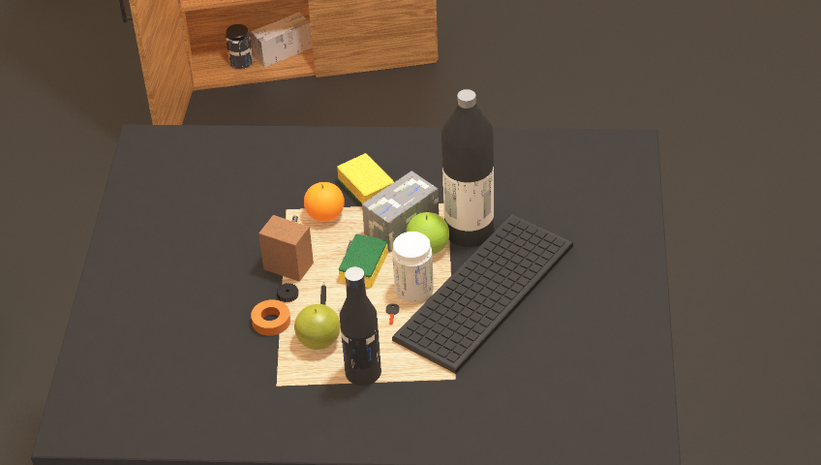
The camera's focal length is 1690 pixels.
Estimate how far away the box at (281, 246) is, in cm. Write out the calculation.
Real span ≈ 9.8 cm
Edge pixels: (259, 239), (312, 256)
Span in pixels = √((312 − 259)² + (256 − 239)²) = 56 px
Distance = focal length × real span ÷ span in pixels = 1690 × 9.8 ÷ 56 = 295.8 cm
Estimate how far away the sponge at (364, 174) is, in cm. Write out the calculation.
Real span ≈ 7.1 cm
Edge pixels: (348, 190), (376, 164)
Span in pixels = √((376 − 348)² + (190 − 164)²) = 38 px
Distance = focal length × real span ÷ span in pixels = 1690 × 7.1 ÷ 38 = 315.8 cm
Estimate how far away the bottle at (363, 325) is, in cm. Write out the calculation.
Real span ≈ 5.7 cm
Edge pixels: (341, 327), (377, 324)
Span in pixels = √((377 − 341)² + (327 − 324)²) = 36 px
Distance = focal length × real span ÷ span in pixels = 1690 × 5.7 ÷ 36 = 267.6 cm
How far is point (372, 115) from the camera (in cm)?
470.0
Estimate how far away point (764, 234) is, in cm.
430.6
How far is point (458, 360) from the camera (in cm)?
278.0
